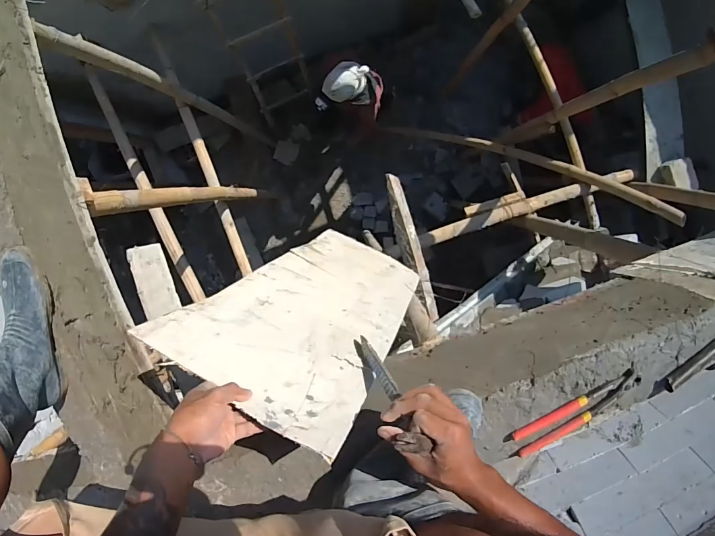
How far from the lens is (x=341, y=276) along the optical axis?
92.5 centimetres

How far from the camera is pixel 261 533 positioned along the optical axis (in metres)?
0.394

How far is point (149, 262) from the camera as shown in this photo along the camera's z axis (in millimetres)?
801

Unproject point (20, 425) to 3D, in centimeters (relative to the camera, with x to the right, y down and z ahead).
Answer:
(-41.9, 18.6, 36.5)

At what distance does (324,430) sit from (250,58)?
218.9 centimetres

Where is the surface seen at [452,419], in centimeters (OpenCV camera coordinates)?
(9.7, 14.4, 38.0)

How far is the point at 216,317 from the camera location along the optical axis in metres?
0.590

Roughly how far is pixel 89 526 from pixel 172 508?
102 millimetres

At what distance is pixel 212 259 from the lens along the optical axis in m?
3.417

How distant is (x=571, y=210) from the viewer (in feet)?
6.165

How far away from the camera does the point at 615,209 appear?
1736mm

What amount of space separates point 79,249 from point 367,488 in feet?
2.091

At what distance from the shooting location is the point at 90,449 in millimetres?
551

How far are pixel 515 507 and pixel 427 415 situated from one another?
0.470 feet

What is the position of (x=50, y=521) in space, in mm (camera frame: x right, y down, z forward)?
(-312, 258, 281)

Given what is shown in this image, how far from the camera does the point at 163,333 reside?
0.486m

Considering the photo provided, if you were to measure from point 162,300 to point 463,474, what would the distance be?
0.702 meters

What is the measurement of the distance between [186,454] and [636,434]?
1.648m
